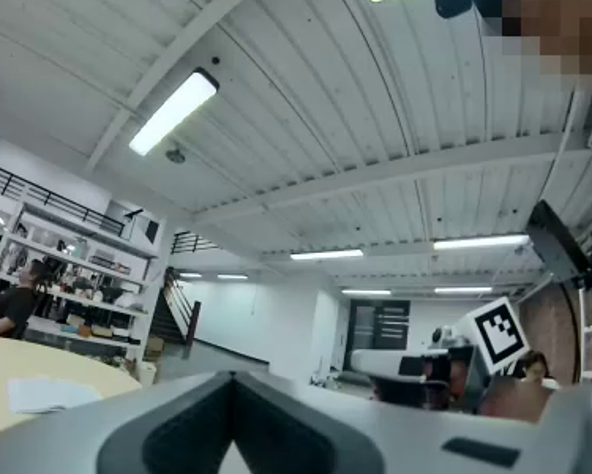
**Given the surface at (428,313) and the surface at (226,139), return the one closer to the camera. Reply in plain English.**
The surface at (226,139), I think.

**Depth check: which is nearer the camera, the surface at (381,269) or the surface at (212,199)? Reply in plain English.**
The surface at (212,199).

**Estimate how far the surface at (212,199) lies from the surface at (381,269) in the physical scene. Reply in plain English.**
They're about 3.87 metres apart.

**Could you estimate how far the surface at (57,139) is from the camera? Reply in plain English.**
It's 2.04 metres away.

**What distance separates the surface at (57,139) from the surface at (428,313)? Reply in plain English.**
Just about 7.91 metres.

